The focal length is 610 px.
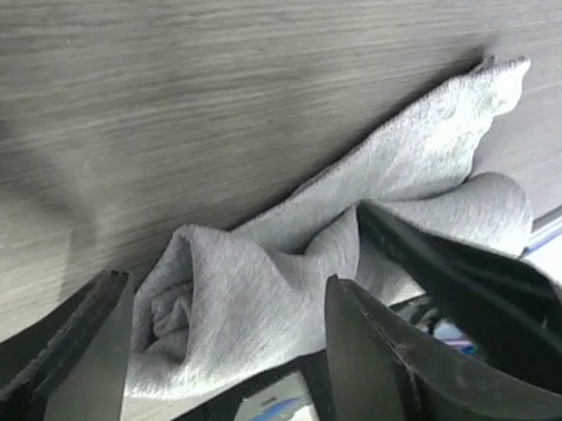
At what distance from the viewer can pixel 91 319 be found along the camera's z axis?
0.104 meters

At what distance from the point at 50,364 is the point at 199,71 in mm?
73

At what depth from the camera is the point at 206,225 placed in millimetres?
186

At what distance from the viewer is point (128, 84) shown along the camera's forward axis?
4.76 inches

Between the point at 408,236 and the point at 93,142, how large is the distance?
0.132 m

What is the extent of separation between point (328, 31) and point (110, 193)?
0.067m

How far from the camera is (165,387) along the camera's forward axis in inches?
6.99

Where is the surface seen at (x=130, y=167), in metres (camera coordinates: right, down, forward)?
(-0.035, -0.010, 0.141)

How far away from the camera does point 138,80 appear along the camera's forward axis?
0.122 meters

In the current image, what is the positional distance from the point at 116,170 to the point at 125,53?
1.30 inches

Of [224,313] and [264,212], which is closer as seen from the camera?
[224,313]

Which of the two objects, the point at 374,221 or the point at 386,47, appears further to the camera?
the point at 374,221

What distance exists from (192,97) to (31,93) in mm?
39

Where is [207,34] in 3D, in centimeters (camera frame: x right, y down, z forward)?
(-1.5, -3.7, 12.5)

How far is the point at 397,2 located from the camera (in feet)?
0.536

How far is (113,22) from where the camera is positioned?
10.7 cm

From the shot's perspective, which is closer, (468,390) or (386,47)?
(468,390)

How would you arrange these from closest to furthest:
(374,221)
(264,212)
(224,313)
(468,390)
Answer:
(468,390) → (224,313) → (264,212) → (374,221)

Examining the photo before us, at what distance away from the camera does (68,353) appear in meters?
0.089

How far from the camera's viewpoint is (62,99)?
0.112m

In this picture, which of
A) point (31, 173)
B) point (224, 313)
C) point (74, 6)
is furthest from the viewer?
point (224, 313)

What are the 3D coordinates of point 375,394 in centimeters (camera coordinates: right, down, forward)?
(1.4, 2.7, 9.0)

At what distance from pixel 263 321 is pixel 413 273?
2.55 inches
